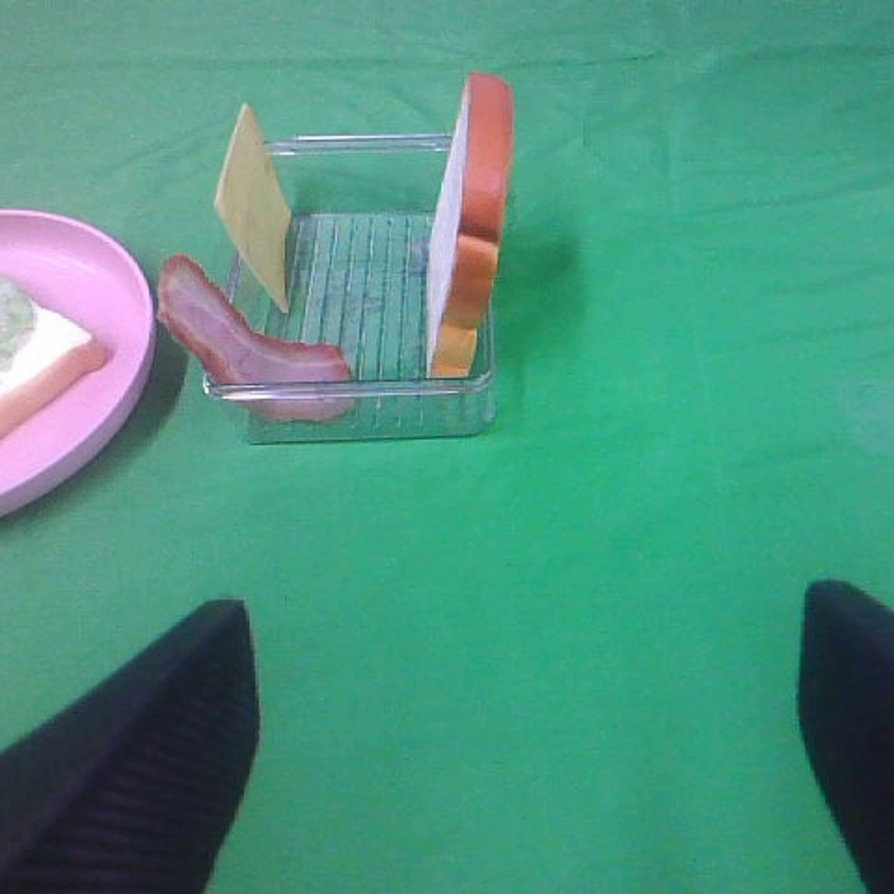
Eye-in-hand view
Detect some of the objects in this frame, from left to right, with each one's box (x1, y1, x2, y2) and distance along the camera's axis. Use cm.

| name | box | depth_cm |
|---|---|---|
| pink ham slice | [156, 255, 352, 421] | 42.1 |
| wire dish rack | [203, 134, 495, 443] | 53.5 |
| bread slice | [427, 73, 514, 378] | 40.6 |

